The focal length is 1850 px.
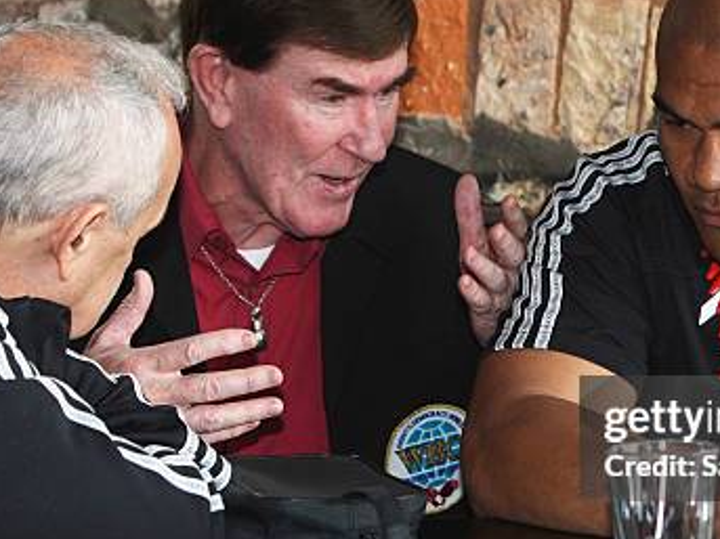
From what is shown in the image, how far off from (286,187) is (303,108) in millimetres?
129

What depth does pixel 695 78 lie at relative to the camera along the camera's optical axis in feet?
7.86

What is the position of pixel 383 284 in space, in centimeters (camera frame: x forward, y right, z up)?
(303, 4, -2)

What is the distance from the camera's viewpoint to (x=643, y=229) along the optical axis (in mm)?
2613

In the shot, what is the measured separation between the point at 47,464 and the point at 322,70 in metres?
1.35

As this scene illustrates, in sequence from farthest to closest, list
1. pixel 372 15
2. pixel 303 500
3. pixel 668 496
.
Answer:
pixel 372 15 → pixel 303 500 → pixel 668 496

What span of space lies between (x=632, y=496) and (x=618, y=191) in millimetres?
1258

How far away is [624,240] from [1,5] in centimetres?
180

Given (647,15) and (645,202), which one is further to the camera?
(647,15)

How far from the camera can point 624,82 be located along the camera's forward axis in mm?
3708

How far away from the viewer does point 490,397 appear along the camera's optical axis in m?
2.38

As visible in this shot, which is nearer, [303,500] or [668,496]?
[668,496]

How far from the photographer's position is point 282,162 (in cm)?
295

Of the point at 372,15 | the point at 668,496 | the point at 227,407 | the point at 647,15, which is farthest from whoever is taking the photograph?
the point at 647,15

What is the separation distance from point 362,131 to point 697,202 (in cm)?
67

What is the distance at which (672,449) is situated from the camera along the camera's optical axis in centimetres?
145

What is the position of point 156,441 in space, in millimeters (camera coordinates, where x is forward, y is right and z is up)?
(1866, -204, -173)

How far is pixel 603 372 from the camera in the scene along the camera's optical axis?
244 cm

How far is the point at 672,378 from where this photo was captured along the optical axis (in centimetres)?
260

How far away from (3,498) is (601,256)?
117 centimetres

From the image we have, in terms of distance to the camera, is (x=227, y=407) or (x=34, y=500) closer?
(x=34, y=500)

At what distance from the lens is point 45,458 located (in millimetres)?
1664

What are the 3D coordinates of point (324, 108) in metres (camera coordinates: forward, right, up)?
(2.94, -0.06, 0.26)
